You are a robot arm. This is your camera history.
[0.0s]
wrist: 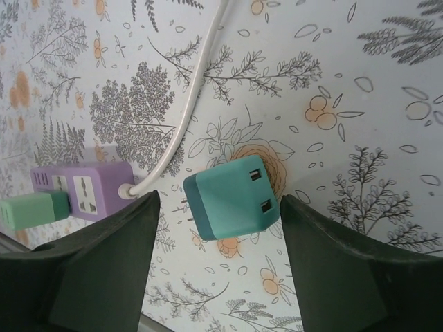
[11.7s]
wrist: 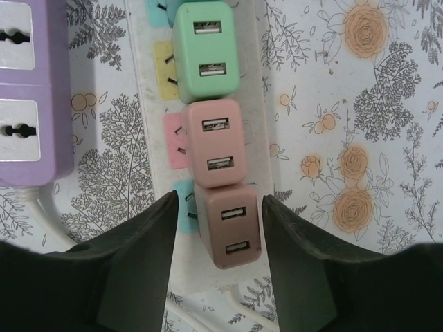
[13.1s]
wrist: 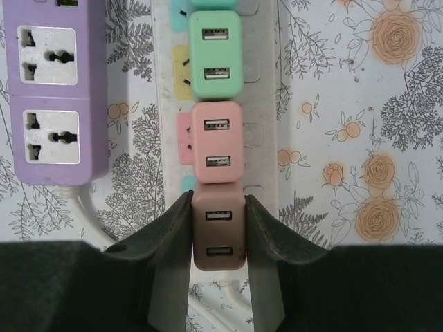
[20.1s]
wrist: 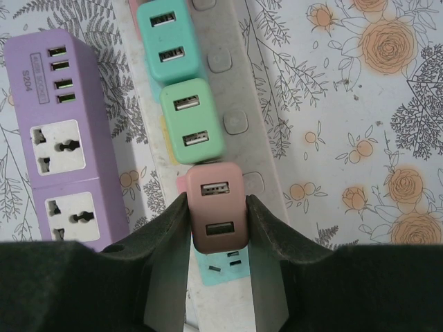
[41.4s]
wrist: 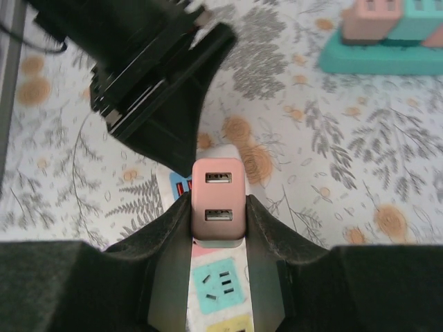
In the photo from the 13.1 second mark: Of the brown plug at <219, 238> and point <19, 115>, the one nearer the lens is the brown plug at <219, 238>.
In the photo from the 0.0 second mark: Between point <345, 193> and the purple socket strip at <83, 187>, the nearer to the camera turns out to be point <345, 193>.
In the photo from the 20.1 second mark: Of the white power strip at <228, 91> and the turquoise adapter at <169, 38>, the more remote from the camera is the white power strip.
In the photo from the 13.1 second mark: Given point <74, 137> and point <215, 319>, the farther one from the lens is point <215, 319>.
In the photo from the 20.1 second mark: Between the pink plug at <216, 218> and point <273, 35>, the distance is 15 cm.
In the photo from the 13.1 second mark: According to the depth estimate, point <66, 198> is 19 cm from the camera.
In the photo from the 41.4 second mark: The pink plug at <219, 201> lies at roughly 13 cm from the camera.
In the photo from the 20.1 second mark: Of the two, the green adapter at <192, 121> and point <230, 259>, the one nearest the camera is the green adapter at <192, 121>.
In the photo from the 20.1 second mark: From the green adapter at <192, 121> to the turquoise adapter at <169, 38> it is 4 cm.
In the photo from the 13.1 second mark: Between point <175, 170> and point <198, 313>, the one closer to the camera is point <175, 170>.
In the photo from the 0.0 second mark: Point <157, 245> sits 24 cm from the camera.
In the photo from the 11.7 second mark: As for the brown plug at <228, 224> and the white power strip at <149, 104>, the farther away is the white power strip.
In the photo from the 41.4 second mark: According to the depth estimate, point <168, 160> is 21 cm from the camera.
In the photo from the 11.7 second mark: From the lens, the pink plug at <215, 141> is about 12 cm away.
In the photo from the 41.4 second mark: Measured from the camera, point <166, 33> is 16 cm away.
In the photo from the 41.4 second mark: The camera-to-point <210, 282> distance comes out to 21 cm.
